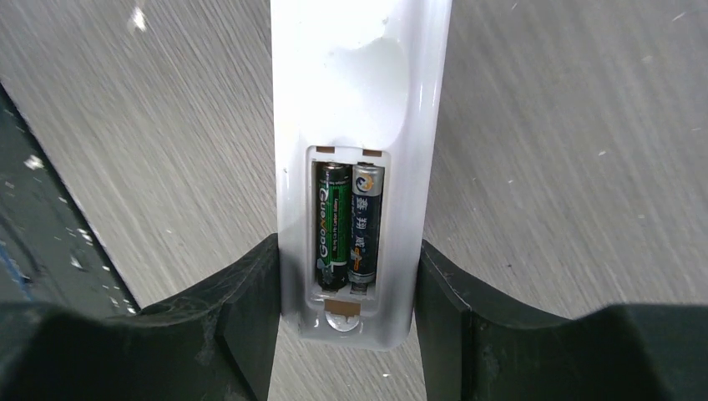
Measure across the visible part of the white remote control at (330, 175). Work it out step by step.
Actual span ≈ 4.5 cm
Opposite edges: (275, 175), (429, 175)
Apparent span = 429 - 275 = 154 px
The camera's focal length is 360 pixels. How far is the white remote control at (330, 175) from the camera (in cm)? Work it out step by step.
Depth = focal length · actual span / apparent span = 360 · 4.5 / 154 = 10.5 cm
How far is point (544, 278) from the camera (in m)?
0.218
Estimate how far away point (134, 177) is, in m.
0.229
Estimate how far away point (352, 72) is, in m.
0.094
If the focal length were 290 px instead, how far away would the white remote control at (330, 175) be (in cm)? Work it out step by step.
Depth = focal length · actual span / apparent span = 290 · 4.5 / 154 = 8.5 cm
